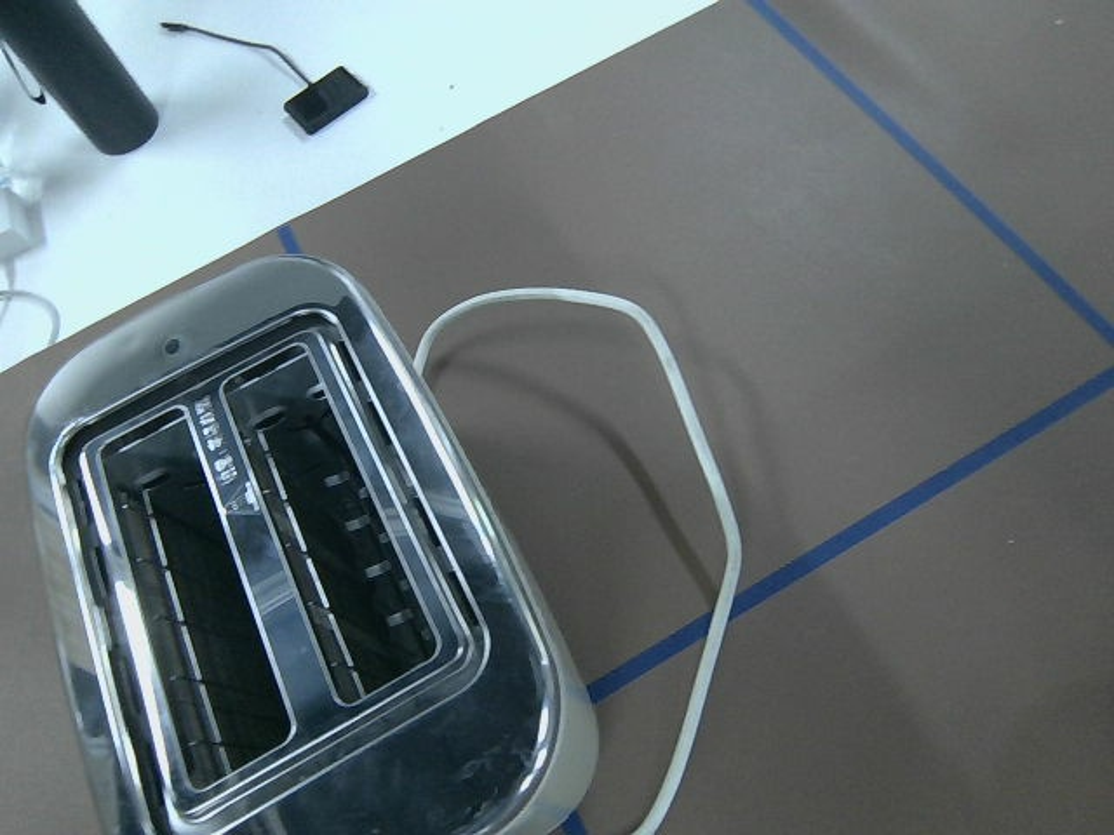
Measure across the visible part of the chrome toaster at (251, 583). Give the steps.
True span ≈ 16.3 cm
Edges: (58, 632), (498, 522)
Span in the image = √((498 − 58)² + (632 − 522)²) = 454 px
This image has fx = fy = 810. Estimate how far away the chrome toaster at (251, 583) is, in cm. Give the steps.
Depth = focal length × true span ÷ span in the image = 810 × 16.3 ÷ 454 = 29.1 cm
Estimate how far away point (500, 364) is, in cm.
52.3
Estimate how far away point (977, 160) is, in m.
0.54
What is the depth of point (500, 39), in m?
0.89
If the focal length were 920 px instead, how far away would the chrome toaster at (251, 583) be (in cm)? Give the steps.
Depth = focal length × true span ÷ span in the image = 920 × 16.3 ÷ 454 = 33.0 cm
